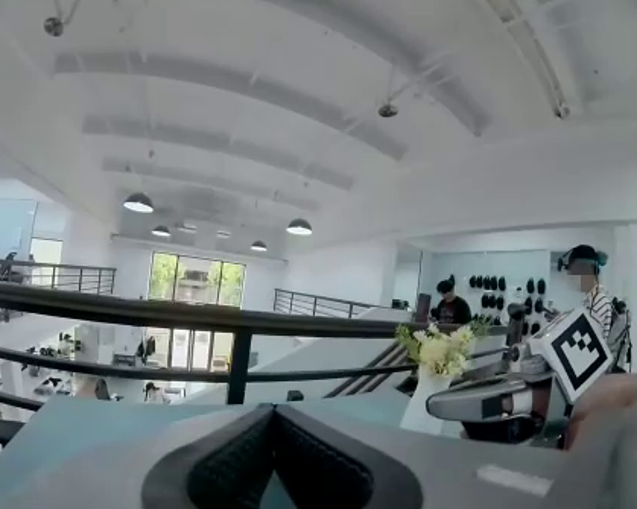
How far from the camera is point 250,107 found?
10.504ft

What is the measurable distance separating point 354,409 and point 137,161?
5.67 meters

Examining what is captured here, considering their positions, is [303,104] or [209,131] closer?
[303,104]

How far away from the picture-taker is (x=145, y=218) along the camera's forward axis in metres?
5.20

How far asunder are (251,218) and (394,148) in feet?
13.48

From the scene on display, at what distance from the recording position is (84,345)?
13.270 ft

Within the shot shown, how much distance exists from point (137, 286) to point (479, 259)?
837.3 cm

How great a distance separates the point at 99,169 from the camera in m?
3.62

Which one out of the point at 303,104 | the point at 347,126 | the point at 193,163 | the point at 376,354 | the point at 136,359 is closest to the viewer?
the point at 376,354

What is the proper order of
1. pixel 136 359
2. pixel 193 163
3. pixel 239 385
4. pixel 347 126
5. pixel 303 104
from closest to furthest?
pixel 239 385 → pixel 303 104 → pixel 347 126 → pixel 193 163 → pixel 136 359

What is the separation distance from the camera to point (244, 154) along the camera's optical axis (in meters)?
4.17

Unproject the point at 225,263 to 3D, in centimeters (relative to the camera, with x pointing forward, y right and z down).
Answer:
(609.6, -257.4, 20.9)

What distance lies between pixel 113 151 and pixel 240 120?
107.74 inches

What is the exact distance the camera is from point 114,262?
4.80 metres

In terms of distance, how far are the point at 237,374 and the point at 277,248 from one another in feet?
20.64

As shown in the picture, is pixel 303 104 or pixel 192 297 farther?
pixel 192 297

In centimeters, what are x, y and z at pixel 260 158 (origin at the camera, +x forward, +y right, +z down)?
(431.9, -105.6, -189.2)

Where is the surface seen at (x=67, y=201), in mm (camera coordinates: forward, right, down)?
(2698, -4415, -1225)

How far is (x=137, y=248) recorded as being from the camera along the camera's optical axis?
5.16 meters

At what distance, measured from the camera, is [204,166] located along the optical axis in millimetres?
4481

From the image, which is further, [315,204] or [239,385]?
[315,204]

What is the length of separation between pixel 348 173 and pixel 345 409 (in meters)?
4.93

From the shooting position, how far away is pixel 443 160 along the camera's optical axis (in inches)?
158.13
